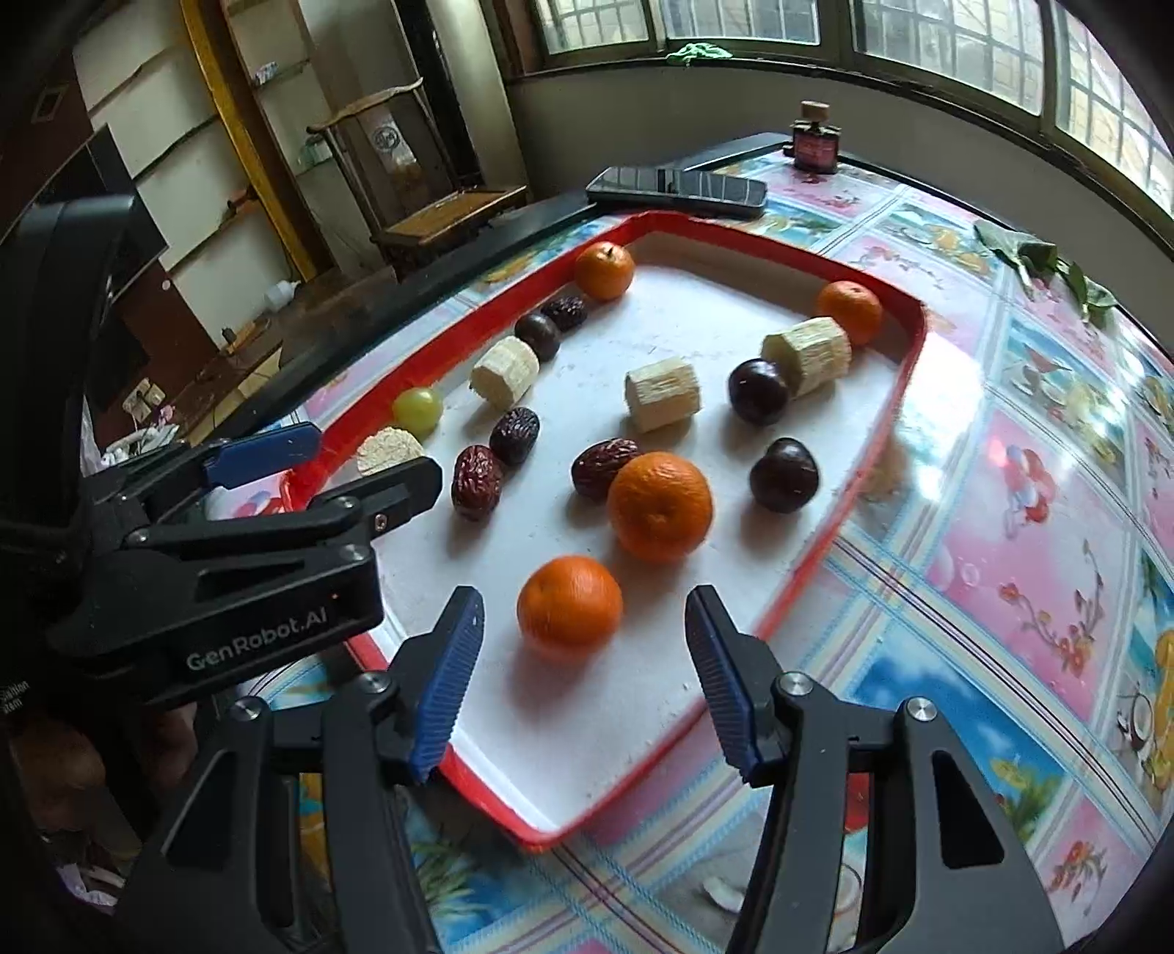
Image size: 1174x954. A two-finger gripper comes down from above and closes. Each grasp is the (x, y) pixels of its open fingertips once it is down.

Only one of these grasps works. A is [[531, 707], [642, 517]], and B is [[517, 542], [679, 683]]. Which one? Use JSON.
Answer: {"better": "B", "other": "blocked"}

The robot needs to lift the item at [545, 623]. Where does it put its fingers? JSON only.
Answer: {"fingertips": [[503, 613], [654, 626]]}

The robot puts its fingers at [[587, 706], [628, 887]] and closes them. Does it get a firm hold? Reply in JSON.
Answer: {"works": true}

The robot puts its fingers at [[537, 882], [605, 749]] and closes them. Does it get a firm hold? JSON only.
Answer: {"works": false, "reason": "slips"}

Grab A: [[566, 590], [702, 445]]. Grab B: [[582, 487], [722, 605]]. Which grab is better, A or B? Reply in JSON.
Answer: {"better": "B", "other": "blocked"}

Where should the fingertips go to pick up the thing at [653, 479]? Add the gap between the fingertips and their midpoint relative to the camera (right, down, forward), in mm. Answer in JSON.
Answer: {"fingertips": [[581, 531], [740, 524]], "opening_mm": 58, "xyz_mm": [28, 16, 160]}

